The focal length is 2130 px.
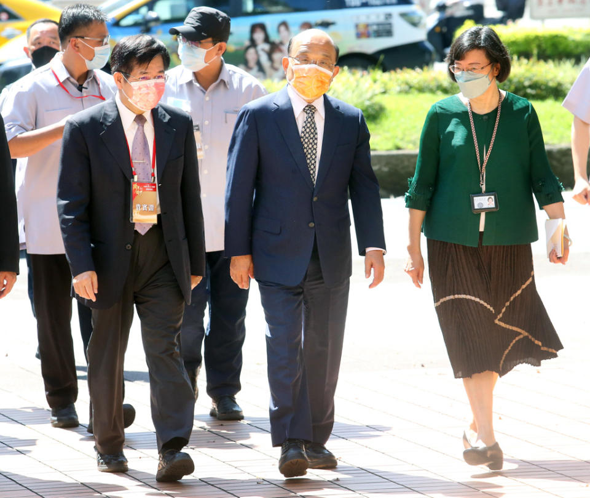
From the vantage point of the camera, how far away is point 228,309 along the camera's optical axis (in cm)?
1164

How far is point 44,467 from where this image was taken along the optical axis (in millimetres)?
9624

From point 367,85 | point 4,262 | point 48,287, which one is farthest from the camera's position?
point 367,85

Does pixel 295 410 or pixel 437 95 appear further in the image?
pixel 437 95

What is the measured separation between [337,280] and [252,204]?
20.5 inches

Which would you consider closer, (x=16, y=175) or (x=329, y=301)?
(x=329, y=301)

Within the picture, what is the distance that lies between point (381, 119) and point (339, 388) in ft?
60.0

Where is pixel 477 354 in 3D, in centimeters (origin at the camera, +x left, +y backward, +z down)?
(-84, -982, 49)

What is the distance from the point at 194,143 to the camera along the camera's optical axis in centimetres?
969

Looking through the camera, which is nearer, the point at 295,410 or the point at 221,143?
the point at 295,410

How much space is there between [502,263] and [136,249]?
1723 mm

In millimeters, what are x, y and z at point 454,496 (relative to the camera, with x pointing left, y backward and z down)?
(-660, -8803, 1023)

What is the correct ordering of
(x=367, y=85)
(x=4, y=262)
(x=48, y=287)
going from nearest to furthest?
1. (x=4, y=262)
2. (x=48, y=287)
3. (x=367, y=85)

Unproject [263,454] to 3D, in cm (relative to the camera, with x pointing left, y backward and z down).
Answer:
(15, -1008, 97)

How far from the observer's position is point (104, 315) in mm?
9386

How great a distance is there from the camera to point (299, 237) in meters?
9.55

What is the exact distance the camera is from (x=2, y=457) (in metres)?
9.94

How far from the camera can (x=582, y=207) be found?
975 inches

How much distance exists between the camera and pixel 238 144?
9594mm

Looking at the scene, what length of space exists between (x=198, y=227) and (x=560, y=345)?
5.85 ft

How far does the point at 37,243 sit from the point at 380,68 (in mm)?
26157

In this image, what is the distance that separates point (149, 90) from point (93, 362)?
1.26 m

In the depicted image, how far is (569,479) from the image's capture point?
922 centimetres
